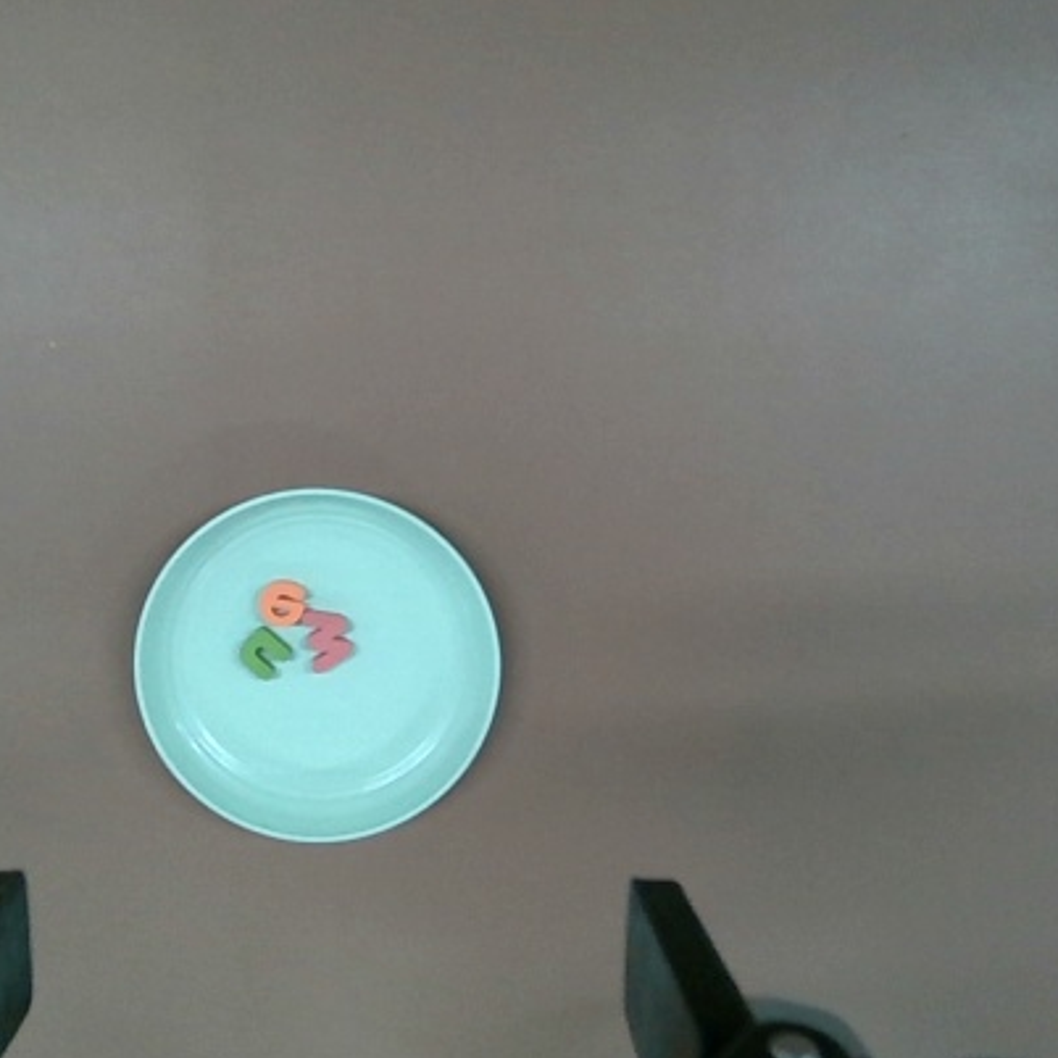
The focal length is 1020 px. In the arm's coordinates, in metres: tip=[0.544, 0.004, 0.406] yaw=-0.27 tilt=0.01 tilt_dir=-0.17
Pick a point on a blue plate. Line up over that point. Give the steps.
Blue plate: pixel (340, 751)
Where the gripper would land: (373, 555)
Offset right in the image ≈ -0.020 m
Offset up in the image ≈ -0.114 m
Image right, in the arm's axes = (cos(yaw), sin(yaw)) = (cos(-0.27), sin(-0.27)) = (0.964, -0.267)
Image up, in the arm's axes = (-sin(yaw), cos(yaw)) = (0.267, 0.964)
Move = offset right × image right + offset up × image up = -0.020 × (0.964, -0.267) + (-0.114) × (0.267, 0.964) = (-0.050, -0.105) m
New position = tip + move = (0.544, 0.004) + (-0.050, -0.105) = (0.494, -0.101) m
Distance to move = √((-0.050)² + (-0.105)²) = 0.116 m
Lined up already (within 0.02 m)? 0.116 ≥ 0.02, so no
